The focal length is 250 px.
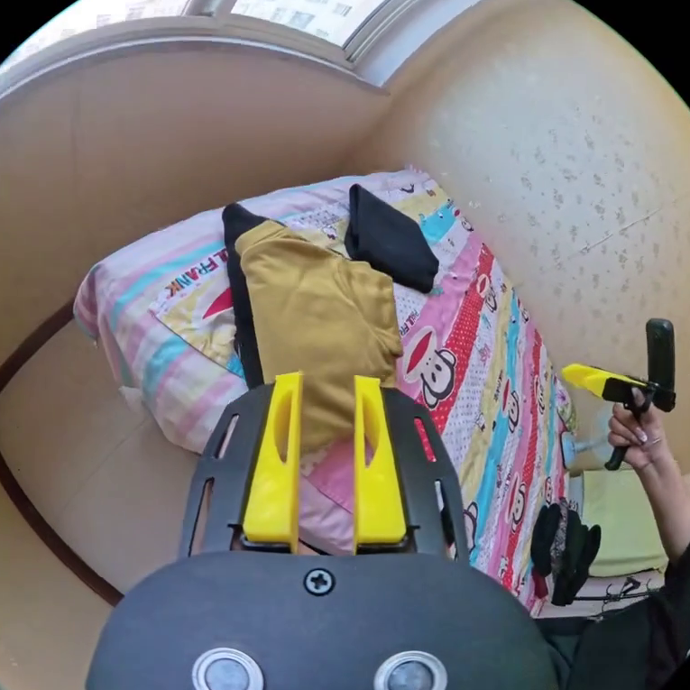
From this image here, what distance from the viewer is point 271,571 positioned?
39mm

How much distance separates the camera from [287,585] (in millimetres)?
36

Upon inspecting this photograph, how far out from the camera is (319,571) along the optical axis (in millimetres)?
40

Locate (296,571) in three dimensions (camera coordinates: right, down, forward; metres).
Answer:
(-0.010, 0.047, 0.039)

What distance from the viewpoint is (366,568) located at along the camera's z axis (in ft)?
0.13

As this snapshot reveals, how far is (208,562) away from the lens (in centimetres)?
3.8

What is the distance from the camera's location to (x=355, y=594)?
36 mm

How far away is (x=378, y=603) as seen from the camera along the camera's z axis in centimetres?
3.4

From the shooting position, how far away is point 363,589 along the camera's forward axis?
3.7 centimetres

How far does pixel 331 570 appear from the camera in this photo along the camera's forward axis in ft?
0.13
